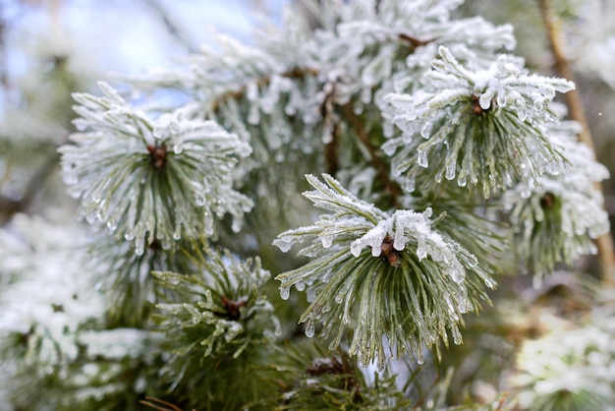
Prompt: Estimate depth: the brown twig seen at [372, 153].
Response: 14.9in

